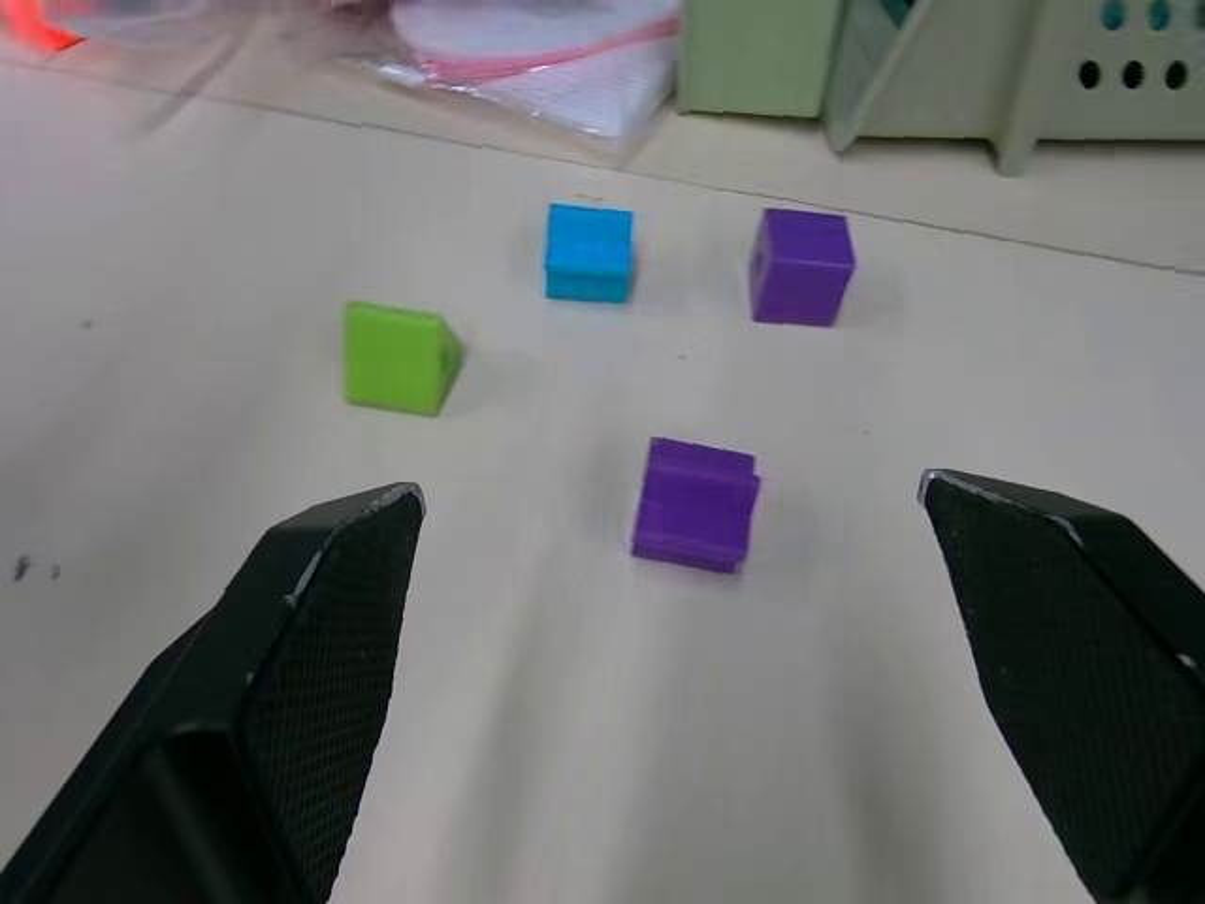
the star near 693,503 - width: 3 cm
